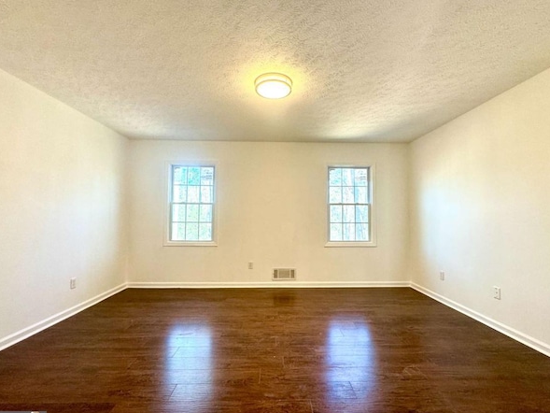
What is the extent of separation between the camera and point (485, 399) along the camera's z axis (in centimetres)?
171

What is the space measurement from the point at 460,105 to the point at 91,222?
486cm

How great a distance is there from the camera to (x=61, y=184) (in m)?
3.14

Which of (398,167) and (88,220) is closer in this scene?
(88,220)

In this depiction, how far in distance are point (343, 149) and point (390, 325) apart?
2.95 metres

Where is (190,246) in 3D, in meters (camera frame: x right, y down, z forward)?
(-1.42, 0.67, 4.59)

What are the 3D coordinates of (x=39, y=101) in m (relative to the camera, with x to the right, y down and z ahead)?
(-2.41, -1.08, 2.83)

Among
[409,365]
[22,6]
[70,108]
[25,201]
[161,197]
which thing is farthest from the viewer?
[161,197]

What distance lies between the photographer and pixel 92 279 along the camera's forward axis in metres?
3.71

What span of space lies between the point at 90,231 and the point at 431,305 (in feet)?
15.5

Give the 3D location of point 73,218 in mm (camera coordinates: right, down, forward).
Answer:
(-2459, 144, 3340)

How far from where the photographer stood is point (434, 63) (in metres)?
2.24

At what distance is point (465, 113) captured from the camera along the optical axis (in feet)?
11.0

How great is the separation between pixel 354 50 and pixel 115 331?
135 inches

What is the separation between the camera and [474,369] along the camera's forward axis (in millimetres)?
2055

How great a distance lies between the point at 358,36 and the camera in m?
1.92

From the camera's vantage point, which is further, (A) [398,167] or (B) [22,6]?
(A) [398,167]

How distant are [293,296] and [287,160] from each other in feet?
7.41

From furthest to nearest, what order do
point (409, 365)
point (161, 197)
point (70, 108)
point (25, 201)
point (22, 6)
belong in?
point (161, 197) > point (70, 108) > point (25, 201) > point (409, 365) > point (22, 6)

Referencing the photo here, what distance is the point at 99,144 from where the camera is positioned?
12.7 ft

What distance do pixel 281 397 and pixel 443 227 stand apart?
10.7 feet

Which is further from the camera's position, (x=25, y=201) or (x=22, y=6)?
(x=25, y=201)

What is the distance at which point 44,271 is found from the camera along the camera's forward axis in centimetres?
289
